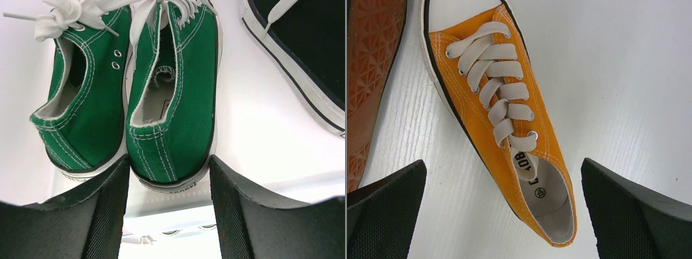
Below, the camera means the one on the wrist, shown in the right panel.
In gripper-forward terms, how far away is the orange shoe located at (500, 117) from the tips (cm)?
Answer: 5.4
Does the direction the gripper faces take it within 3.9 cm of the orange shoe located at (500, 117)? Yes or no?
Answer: Yes.
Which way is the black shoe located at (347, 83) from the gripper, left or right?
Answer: left
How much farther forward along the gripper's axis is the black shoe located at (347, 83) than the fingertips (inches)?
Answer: 2.0
